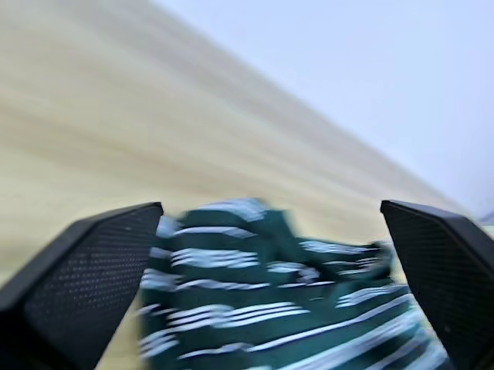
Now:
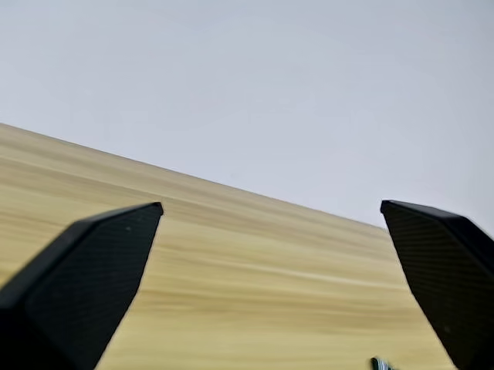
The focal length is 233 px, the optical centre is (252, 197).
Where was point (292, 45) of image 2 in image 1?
out of view
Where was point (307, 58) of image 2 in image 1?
out of view
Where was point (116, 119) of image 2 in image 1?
out of view
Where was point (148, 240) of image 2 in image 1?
on the gripper
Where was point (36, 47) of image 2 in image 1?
out of view
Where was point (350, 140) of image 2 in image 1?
[400, 29]
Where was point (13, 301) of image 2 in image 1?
on the gripper
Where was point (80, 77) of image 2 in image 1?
out of view
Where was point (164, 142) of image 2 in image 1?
out of view
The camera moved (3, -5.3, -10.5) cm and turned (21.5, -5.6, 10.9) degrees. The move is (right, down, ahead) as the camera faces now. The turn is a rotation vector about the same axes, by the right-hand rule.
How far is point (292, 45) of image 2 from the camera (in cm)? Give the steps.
Same point in image 1: out of view, so can't triangulate
Depth ≈ 57.3 cm
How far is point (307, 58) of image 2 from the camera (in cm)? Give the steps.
Same point in image 1: out of view, so can't triangulate
Depth ≈ 59.3 cm
